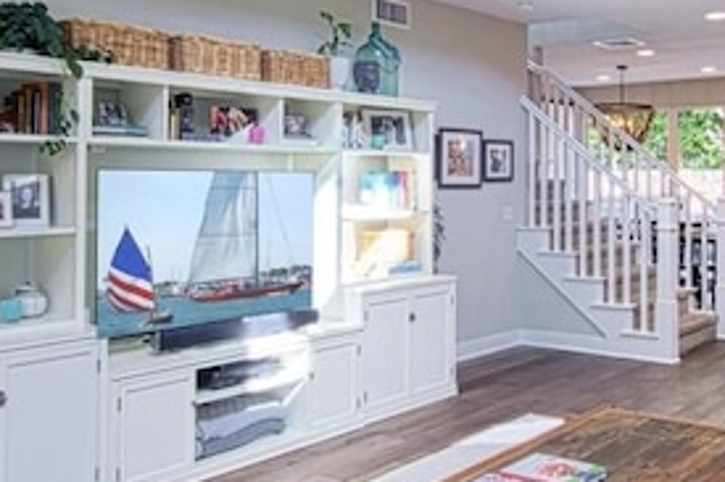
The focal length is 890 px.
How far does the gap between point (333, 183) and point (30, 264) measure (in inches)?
66.0

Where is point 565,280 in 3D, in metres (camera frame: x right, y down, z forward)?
(1.65, 0.31, 7.19)

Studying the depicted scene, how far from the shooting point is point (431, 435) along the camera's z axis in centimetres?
489

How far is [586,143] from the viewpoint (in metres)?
7.84

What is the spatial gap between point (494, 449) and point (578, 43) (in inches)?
175

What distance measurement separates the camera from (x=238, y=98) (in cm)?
485

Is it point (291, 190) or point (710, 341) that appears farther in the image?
point (710, 341)

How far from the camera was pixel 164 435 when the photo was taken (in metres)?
4.17

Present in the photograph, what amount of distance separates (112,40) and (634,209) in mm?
4617

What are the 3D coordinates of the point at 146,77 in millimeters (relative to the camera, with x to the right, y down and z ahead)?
(-988, -757, 4095)

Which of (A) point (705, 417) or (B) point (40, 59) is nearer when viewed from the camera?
(B) point (40, 59)

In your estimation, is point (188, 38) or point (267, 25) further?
point (267, 25)

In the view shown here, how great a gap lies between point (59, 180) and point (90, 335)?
2.31 feet

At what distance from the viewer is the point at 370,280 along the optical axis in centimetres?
542

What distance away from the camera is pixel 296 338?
15.5 ft

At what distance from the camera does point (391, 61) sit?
562cm

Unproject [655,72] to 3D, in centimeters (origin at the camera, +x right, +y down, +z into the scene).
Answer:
(364, -210, 1078)

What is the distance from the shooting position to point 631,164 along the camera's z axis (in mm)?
7426

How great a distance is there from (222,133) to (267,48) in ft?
2.48

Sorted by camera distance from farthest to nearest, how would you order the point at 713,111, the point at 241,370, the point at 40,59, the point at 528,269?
1. the point at 713,111
2. the point at 528,269
3. the point at 241,370
4. the point at 40,59

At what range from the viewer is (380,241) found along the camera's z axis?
5.68 m

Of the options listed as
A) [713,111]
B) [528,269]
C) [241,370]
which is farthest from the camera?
[713,111]

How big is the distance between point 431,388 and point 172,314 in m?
1.90
